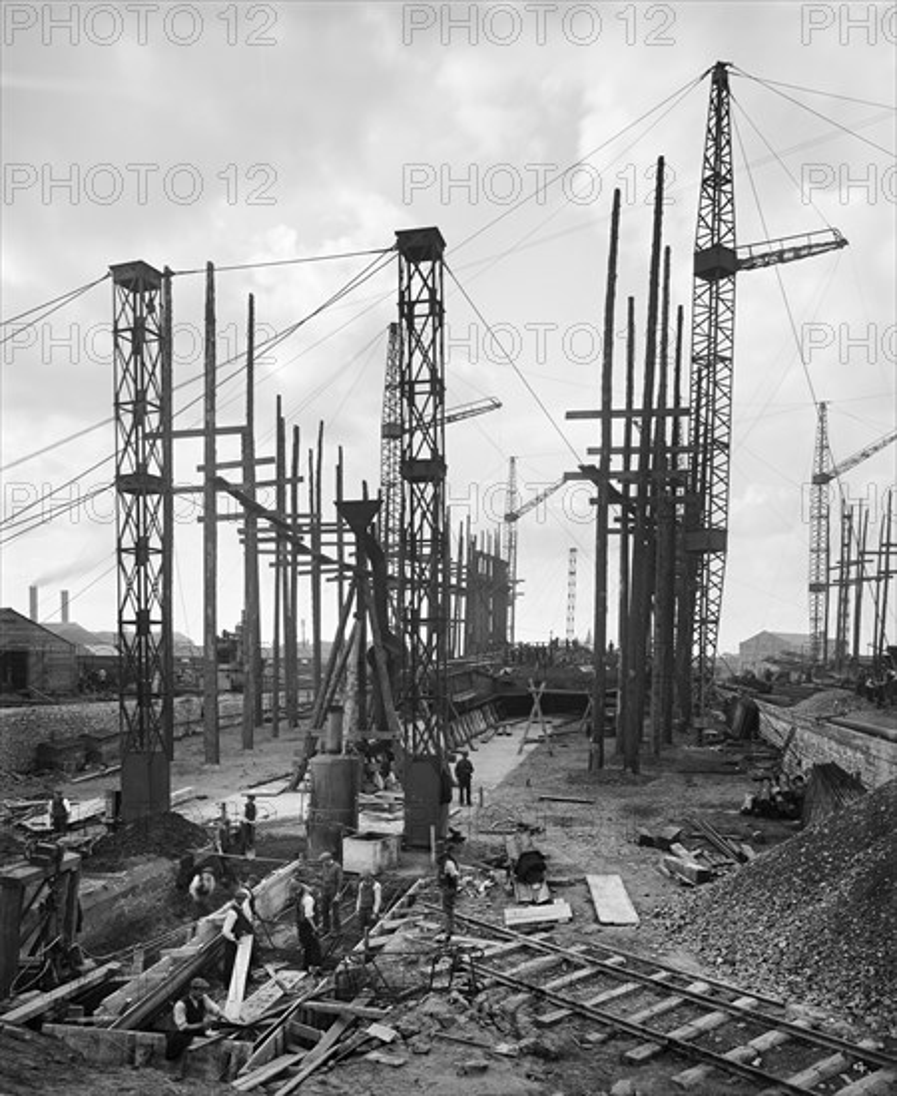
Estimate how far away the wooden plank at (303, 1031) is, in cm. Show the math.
Edges: (289, 1026), (321, 1037)
Real size ≈ 37.3 cm
Size in the image = √((321 - 289)² + (1037 - 1026)²) = 34 px
Focal length ≈ 880 px
Depth = focal length · real size / size in the image = 880 · 37.3 / 34 = 965.4 cm
